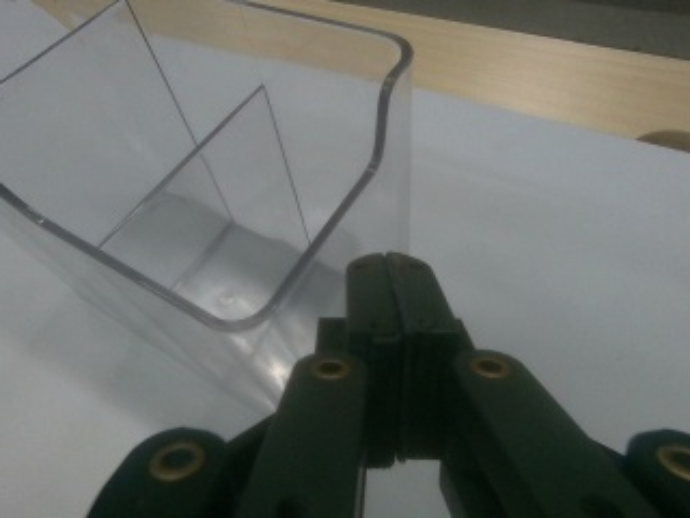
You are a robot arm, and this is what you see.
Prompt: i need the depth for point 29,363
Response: 17.5 cm.

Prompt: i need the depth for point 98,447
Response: 15.5 cm.

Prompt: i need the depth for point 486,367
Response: 7.1 cm.

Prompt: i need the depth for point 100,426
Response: 15.9 cm.

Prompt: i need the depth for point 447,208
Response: 19.6 cm.

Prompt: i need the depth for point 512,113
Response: 22.5 cm.

